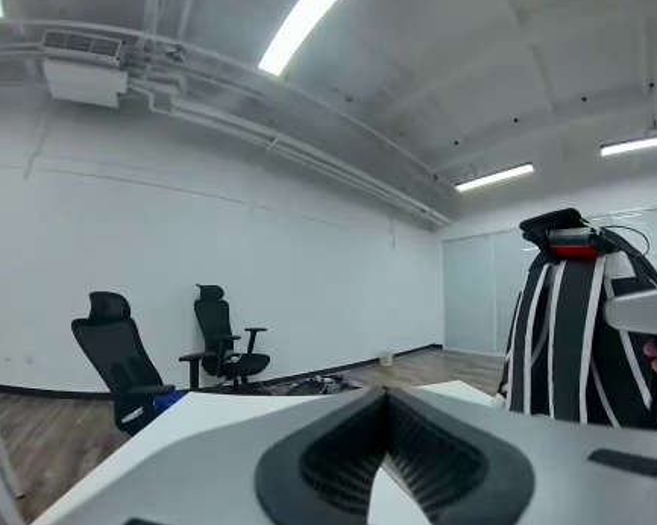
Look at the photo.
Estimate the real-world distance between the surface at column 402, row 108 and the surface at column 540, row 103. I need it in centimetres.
approx 209.4 cm
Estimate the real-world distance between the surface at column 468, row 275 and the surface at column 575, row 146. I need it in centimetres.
approx 325.0 cm
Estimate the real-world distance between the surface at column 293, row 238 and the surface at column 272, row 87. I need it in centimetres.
approx 184.2 cm
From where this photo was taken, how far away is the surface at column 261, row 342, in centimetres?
It's about 258.1 cm away.
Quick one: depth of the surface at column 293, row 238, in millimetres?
About 2978 mm.
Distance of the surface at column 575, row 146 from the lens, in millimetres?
2288 mm from the camera.
